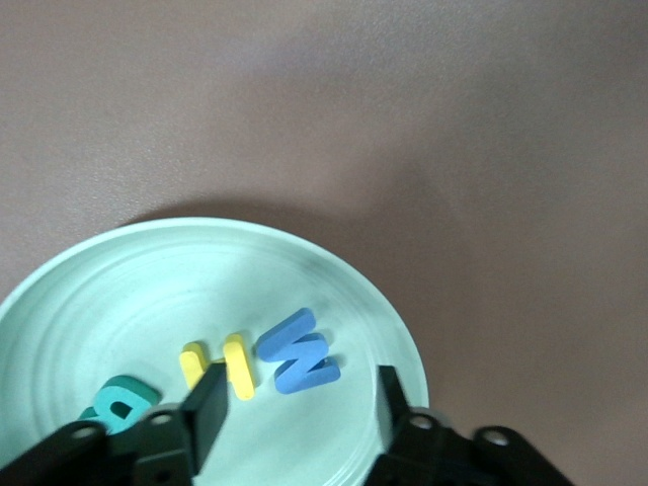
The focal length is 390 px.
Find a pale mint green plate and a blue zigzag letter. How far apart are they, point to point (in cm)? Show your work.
Pale mint green plate: at (115, 306), depth ≈ 17.8 cm
Blue zigzag letter: at (307, 369), depth ≈ 19.0 cm
Gap across the image ≈ 9.3 cm
Depth gap = 19.0 - 17.8 = 1.2 cm
Total distance = sqrt(gap across the image^2 + depth gap^2) = sqrt(9.3^2 + 1.2^2) = 9.4 cm
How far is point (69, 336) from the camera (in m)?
0.178
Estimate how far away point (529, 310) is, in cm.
20.8
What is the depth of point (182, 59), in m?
0.161
